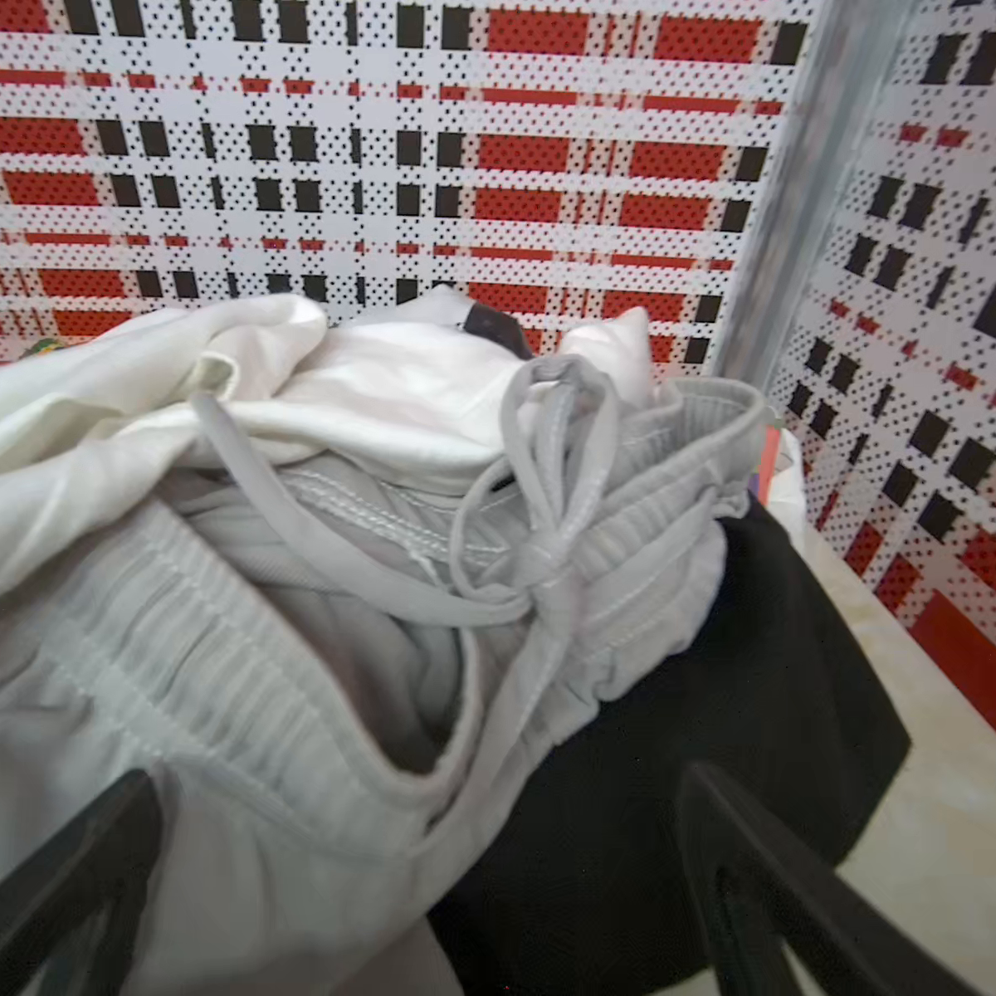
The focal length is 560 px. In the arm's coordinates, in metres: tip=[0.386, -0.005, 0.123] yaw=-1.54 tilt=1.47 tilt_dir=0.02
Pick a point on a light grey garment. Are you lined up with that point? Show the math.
Light grey garment: pixel (341, 741)
Going straight down, the gripper lands at: (418, 819)
Gap right in the picture ~ -0.014 m
Gap up in the picture ~ 0.006 m
Picture right, in the arm's axes = (cos(yaw), sin(yaw)) = (cos(-1.54), sin(-1.54)) = (0.031, -1.000)
Picture up, in the arm's axes = (-sin(yaw), cos(yaw)) = (1.000, 0.031)
Move = gap right * picture right + gap up * picture up = -0.014 * (0.031, -1.000) + 0.006 * (1.000, 0.031) = (0.006, 0.014) m
New position = tip + move = (0.386, -0.005) + (0.006, 0.014) = (0.392, 0.009) m
Length of the move = sqrt(0.006**2 + 0.014**2) = 0.015 m
Lined up (within 0.02 m)? 0.015 < 0.02, so yes
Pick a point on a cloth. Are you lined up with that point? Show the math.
Cloth: pixel (568, 915)
Going straight down, the gripper lands at: (418, 819)
Gap right in the picture ~ 0.036 m
Gap up in the picture ~ 0.006 m (measured parallel to the ground, though from here the point appears below the landing spot)
Picture right, in the arm's axes = (cos(yaw), sin(yaw)) = (cos(-1.54), sin(-1.54)) = (0.031, -1.000)
Picture up, in the arm's axes = (-sin(yaw), cos(yaw)) = (1.000, 0.031)
Move = gap right * picture right + gap up * picture up = 0.036 * (0.031, -1.000) + 0.006 * (1.000, 0.031) = (0.007, -0.036) m
New position = tip + move = (0.386, -0.005) + (0.007, -0.036) = (0.393, -0.041) m
Length of the move = sqrt(0.007**2 + (-0.036)**2) = 0.037 m
Lined up (within 0.02 m)? 0.037 >= 0.02, so no
